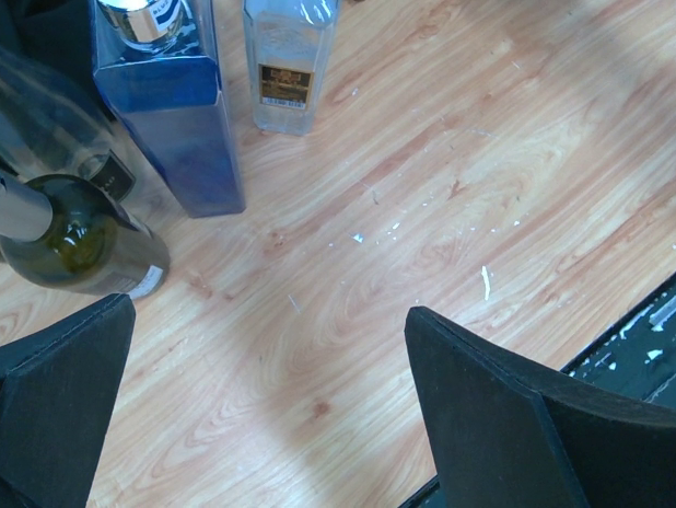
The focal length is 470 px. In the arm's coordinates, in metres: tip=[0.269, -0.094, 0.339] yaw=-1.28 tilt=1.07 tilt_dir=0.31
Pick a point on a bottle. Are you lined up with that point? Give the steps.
Bottle: pixel (156, 59)
Where the gripper would land if lowered vertically: (277, 333)
Error right in the picture ≈ -0.055 m
Error up in the picture ≈ 0.117 m
Picture right, in the arm's axes = (cos(yaw), sin(yaw)) = (cos(-1.28), sin(-1.28)) = (0.287, -0.958)
Picture up, in the arm's axes = (-sin(yaw), cos(yaw)) = (0.958, 0.287)
Move = error right * picture right + error up * picture up = -0.055 * (0.287, -0.958) + 0.117 * (0.958, 0.287) = (0.096, 0.086) m
Goal = tip + move = (0.269, -0.094) + (0.096, 0.086) = (0.365, -0.008) m
Length of the move = sqrt(0.096^2 + 0.086^2) = 0.129 m
Lined up (within 0.02 m)? 0.129 >= 0.02, so no
